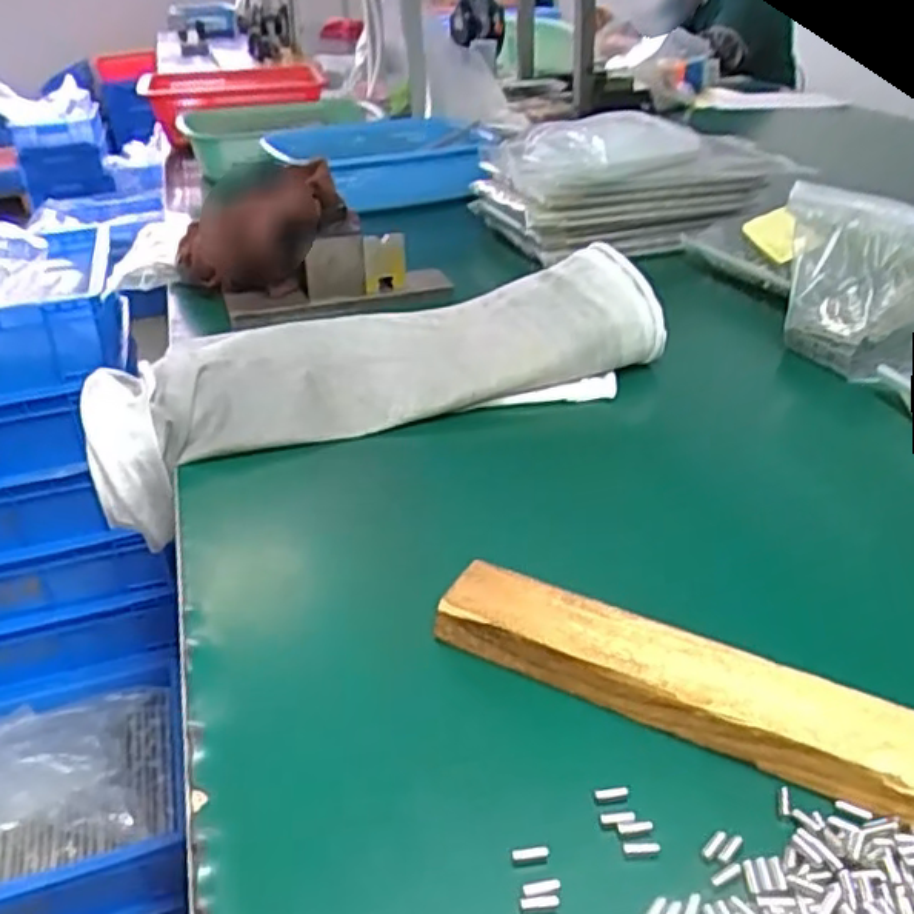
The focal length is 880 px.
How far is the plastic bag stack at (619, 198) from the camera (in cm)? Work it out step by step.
Edge pixels: (472, 210), (808, 169)
True span ≈ 36.1 cm
Apparent span = sqrt((808 - 472)^2 + (210 - 169)^2) = 338 px
Depth = focal length * true span / apparent span = 880 * 36.1 / 338 = 94.0 cm
